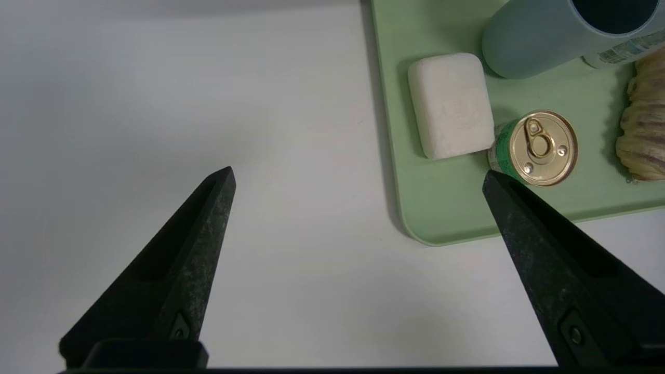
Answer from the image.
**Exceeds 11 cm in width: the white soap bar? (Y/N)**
N.

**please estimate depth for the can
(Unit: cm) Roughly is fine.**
About 28 cm.

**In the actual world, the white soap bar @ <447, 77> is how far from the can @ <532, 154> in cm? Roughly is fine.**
Best guess: 10 cm.

